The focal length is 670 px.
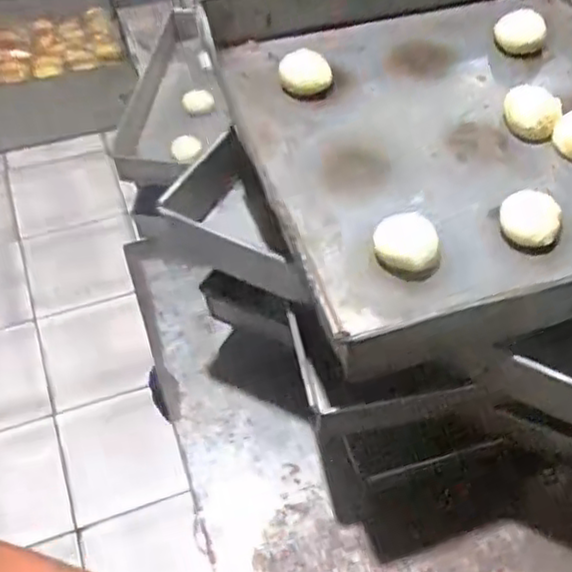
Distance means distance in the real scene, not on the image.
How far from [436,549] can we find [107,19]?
253.4cm

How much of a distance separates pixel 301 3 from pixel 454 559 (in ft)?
2.019

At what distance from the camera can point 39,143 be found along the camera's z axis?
95.13 inches

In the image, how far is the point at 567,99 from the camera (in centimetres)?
76.8

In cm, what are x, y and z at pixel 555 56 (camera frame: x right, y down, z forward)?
(29.9, -25.2, 75.4)

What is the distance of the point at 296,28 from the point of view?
31.85 inches

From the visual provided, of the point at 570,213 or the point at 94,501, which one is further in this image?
the point at 94,501

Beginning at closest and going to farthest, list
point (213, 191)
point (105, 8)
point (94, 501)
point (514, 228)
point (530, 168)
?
point (514, 228) → point (530, 168) → point (213, 191) → point (94, 501) → point (105, 8)

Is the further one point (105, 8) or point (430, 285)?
point (105, 8)

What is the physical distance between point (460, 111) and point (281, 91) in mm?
192

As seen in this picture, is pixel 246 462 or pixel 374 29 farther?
pixel 374 29

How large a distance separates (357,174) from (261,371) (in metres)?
0.249

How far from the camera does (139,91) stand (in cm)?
141.4

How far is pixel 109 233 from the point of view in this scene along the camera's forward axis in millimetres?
1985

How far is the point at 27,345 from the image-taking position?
72.38 inches

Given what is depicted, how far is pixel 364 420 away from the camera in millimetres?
606

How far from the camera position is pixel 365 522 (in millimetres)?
671

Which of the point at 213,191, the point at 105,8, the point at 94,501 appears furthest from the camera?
the point at 105,8

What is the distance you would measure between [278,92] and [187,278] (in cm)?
26.1

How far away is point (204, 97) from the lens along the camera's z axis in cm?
135.0

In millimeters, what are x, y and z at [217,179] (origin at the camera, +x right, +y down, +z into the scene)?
(-67, -105, 717)

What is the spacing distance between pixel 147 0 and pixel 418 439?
8.188 ft

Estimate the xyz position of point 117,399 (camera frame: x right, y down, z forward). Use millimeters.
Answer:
(-405, 279, 1668)
